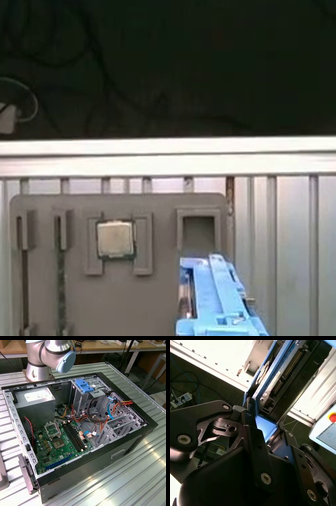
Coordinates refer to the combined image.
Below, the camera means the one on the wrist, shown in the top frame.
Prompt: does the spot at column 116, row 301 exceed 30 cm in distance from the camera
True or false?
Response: True

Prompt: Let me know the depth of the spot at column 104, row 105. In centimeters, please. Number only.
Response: 135

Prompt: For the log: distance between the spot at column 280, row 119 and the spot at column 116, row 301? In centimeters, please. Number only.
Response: 93

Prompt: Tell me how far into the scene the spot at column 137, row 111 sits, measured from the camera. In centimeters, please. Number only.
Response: 134

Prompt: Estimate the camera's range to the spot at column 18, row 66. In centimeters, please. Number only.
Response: 135

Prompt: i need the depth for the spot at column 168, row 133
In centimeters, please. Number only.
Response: 134

